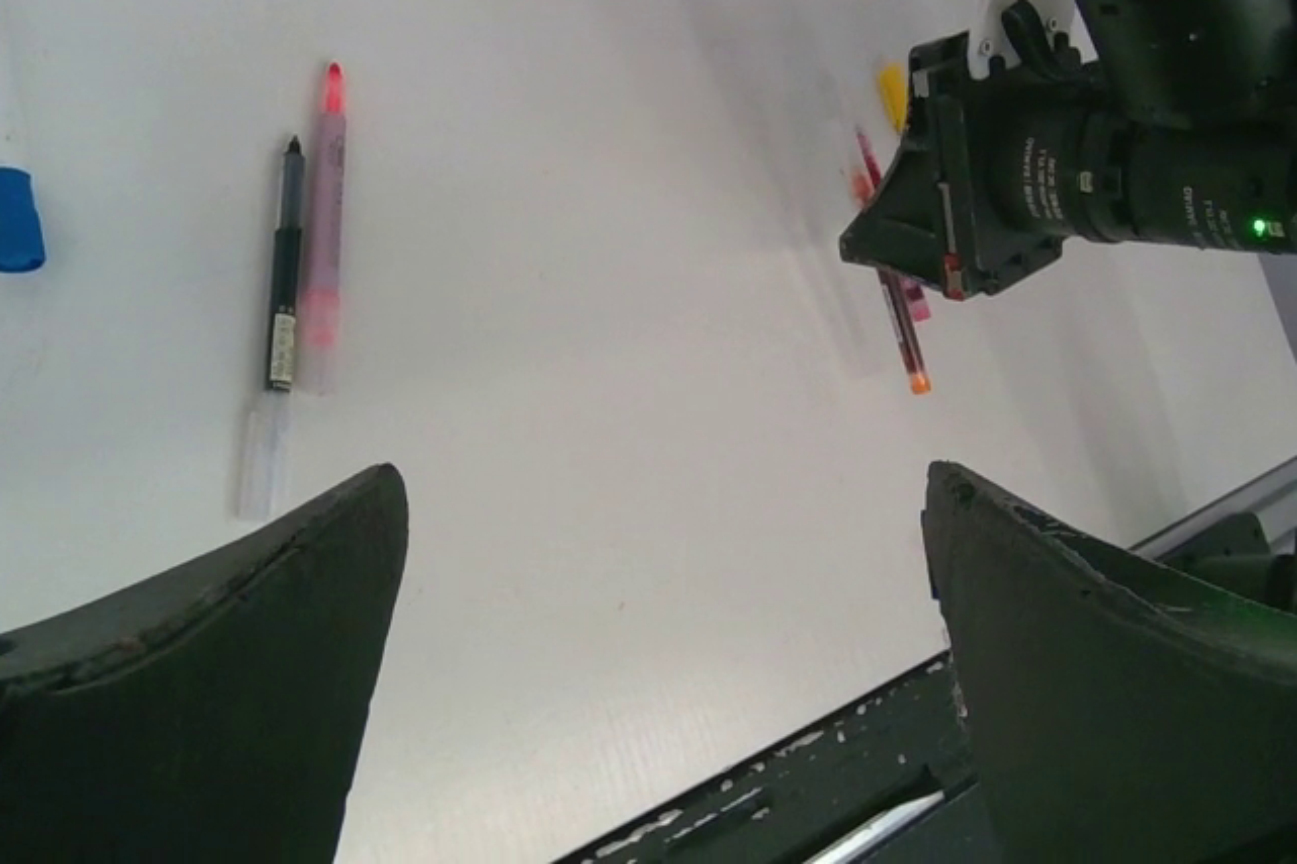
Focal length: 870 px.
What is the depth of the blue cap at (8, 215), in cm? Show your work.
True size: about 3.6 cm
Opposite edges: (1, 166), (18, 272)
Size in the image = sqrt((18 - 1)^2 + (272 - 166)^2) = 107 px
Depth = focal length * true size / size in the image = 870 * 3.6 / 107 = 29.3 cm
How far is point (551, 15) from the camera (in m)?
0.419
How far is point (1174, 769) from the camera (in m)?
0.075
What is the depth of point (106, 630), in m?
0.080
